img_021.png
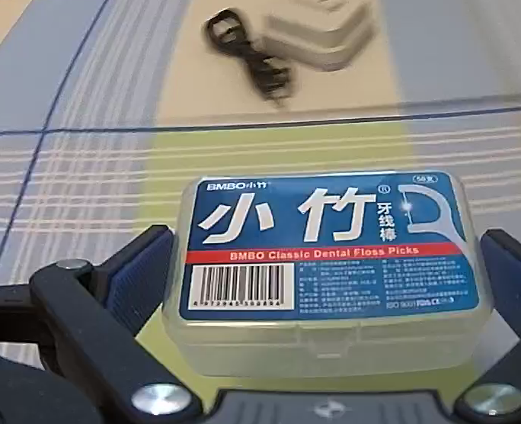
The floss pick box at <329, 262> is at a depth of 5.6 inches.
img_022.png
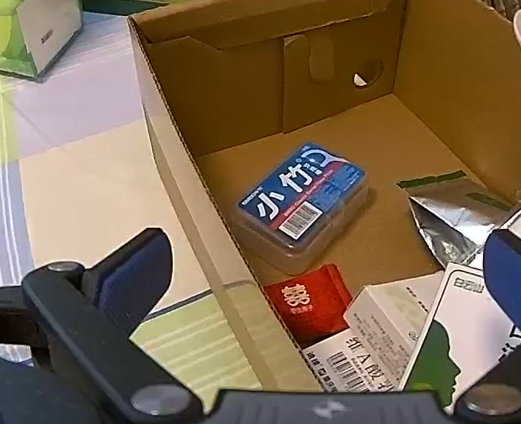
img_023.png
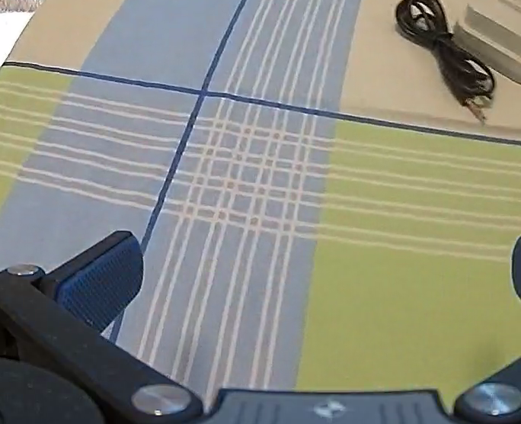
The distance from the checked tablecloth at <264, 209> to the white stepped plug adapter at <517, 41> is 6.7 inches.
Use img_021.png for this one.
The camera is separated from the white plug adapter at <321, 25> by 13.2 inches.
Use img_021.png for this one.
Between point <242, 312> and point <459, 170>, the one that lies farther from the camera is point <459, 170>.
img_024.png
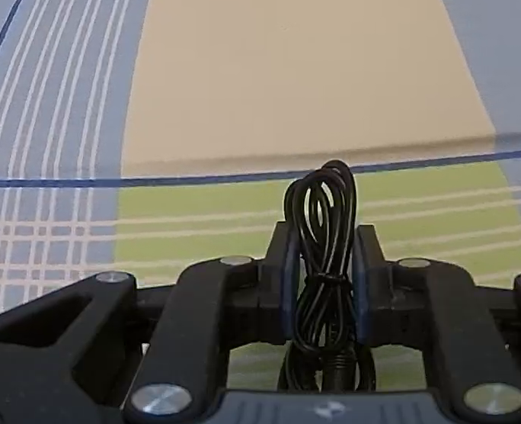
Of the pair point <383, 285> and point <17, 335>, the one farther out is point <383, 285>.
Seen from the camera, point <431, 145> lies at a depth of 8.3 inches.
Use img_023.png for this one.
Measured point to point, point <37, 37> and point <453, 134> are 9.9 inches apart.
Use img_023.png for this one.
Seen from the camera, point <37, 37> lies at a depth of 12.7 inches.
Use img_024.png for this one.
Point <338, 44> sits 9.5 inches from the camera.
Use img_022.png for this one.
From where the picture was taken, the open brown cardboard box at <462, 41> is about 14.1 inches away.
